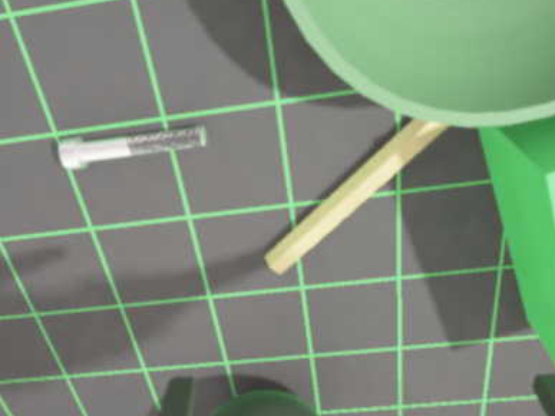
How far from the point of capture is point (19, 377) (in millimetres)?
204

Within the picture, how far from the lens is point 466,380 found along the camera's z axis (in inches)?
8.05

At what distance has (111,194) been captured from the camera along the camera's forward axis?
163mm

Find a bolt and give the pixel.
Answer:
[128,145]

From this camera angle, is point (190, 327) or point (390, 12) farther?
point (190, 327)

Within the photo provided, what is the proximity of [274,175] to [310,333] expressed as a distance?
6.8 centimetres

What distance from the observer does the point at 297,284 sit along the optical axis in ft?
0.593

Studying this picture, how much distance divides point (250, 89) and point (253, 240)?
5.1 centimetres

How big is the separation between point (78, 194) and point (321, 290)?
90 millimetres

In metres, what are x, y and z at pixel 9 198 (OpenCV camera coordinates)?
(-0.089, -0.003, 0.163)

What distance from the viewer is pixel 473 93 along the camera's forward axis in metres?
0.120

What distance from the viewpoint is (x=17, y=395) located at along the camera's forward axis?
0.687ft

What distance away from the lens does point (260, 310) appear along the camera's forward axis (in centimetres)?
18.7

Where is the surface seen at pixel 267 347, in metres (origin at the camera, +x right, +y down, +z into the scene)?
(-0.004, 0.055, 0.196)

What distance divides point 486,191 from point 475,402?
0.100 meters

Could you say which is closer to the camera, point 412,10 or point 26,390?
point 412,10

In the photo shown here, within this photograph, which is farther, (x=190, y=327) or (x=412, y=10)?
(x=190, y=327)

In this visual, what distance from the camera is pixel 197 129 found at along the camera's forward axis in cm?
14.7
